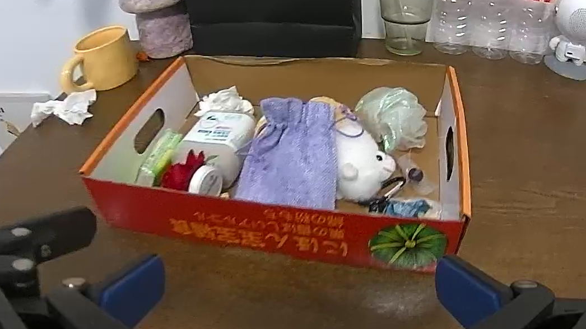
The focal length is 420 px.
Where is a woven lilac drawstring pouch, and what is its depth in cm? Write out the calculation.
Position in the image: (292, 160)
Edges: (249, 147), (335, 156)
Apparent size = sqrt((335 - 249)^2 + (156 - 147)^2) = 86 px
True size: about 7.9 cm
Distance from the camera = focal length * true size / apparent size = 420 * 7.9 / 86 = 38.6 cm
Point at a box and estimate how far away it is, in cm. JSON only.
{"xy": [354, 236], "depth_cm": 30.0}
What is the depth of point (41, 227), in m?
0.14
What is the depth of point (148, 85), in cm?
60.9
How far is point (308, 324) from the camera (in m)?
0.29
